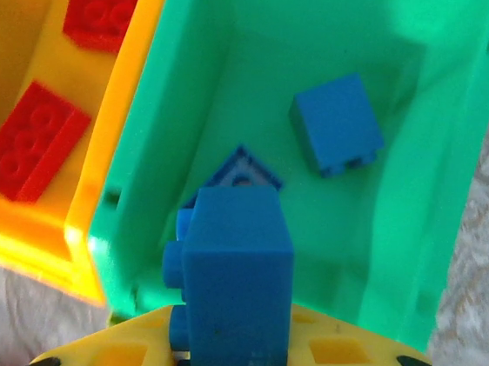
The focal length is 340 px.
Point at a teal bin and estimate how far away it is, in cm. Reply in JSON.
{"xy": [236, 48], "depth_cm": 19.8}
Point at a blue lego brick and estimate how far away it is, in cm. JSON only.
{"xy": [242, 169], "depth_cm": 17.4}
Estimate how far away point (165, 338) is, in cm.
7.1
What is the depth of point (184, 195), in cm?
19.5
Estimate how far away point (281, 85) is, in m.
0.195
